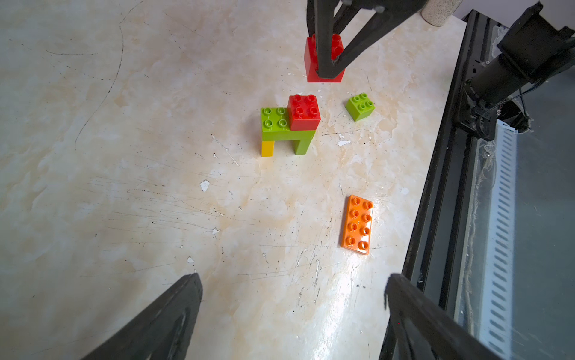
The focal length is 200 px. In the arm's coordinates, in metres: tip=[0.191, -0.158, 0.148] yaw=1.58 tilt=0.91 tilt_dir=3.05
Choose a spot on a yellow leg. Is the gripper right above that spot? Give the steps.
Yellow leg: pixel (266, 144)
Going straight down, the gripper lands at: (274, 278)
Offset right in the picture ≈ -0.015 m
Offset up in the picture ≈ 0.142 m
Picture right, in the arm's axes = (cos(yaw), sin(yaw)) = (cos(1.58), sin(1.58)) = (-0.009, 1.000)
Picture up, in the arm's axes = (-sin(yaw), cos(yaw)) = (-1.000, -0.009)
Move = offset right × picture right + offset up × picture up = -0.015 × (-0.009, 1.000) + 0.142 × (-1.000, -0.009) = (-0.142, -0.016) m
Target = tip + move = (0.191, -0.158) + (-0.142, -0.016) = (0.049, -0.174) m
Distance to move = √((-0.142)² + (-0.016)²) = 0.143 m
Lined up (within 0.02 m)? 0.143 ≥ 0.02, so no
